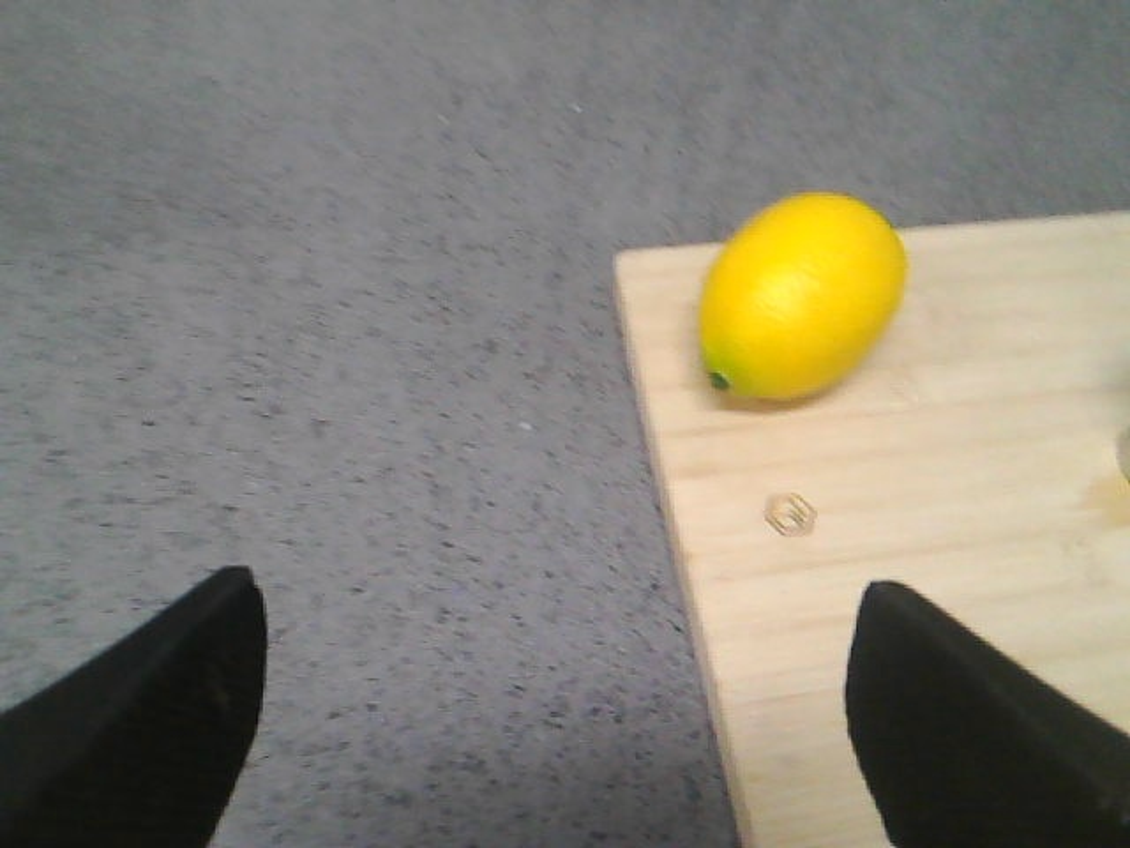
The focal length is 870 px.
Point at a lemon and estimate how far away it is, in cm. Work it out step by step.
Pixel: (802, 292)
Edge pixels: (803, 193), (803, 396)
Span in pixels = 396 − 193 = 203 px
Real span ≈ 7.2 cm
Depth = focal length × real span / span in pixels = 870 × 7.2 / 203 = 30.9 cm
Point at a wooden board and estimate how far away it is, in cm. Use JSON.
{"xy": [956, 469], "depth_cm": 32.1}
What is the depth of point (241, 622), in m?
0.10
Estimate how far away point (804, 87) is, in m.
0.49
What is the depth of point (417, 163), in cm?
44.0
